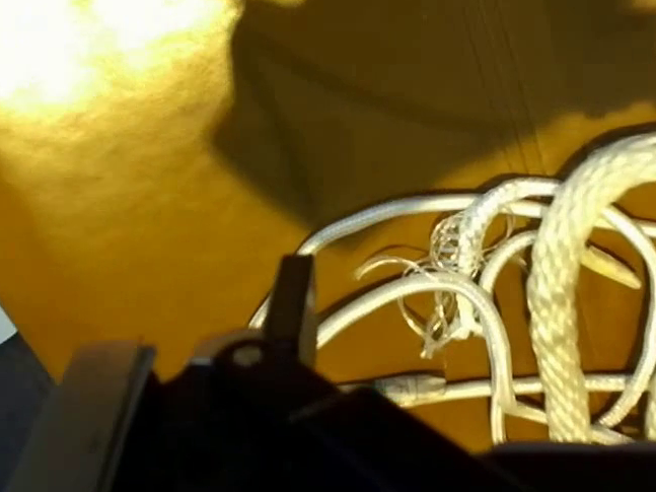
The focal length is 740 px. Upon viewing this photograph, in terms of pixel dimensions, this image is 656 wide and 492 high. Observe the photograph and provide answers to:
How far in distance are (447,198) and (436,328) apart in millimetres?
59

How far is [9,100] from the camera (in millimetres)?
276

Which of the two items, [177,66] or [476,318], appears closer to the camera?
[177,66]

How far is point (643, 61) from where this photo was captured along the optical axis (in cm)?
24.5

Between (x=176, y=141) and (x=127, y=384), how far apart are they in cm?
18.0

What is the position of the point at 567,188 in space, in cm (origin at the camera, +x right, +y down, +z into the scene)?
(8.7, -2.1, 26.4)

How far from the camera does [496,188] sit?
0.891ft

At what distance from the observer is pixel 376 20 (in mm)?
250

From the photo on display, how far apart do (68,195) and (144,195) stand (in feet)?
0.095

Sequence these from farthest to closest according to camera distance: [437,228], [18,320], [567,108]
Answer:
[18,320], [437,228], [567,108]

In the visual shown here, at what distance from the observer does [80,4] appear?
0.849 ft

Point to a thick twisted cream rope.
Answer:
[556, 318]

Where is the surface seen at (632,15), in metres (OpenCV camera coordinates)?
(0.102, -0.077, 0.238)

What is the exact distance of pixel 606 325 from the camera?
29.6 centimetres

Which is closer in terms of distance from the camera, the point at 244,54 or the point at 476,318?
the point at 244,54

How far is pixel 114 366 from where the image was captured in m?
0.116

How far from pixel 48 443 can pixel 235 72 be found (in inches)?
7.35

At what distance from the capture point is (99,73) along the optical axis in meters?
0.269
